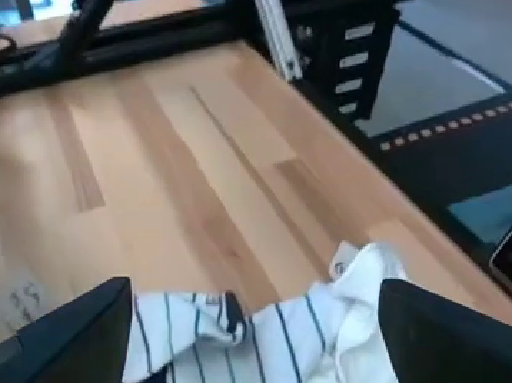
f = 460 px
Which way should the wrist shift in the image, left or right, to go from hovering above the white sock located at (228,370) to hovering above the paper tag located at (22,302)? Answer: left
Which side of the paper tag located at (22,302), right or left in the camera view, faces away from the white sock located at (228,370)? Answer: left
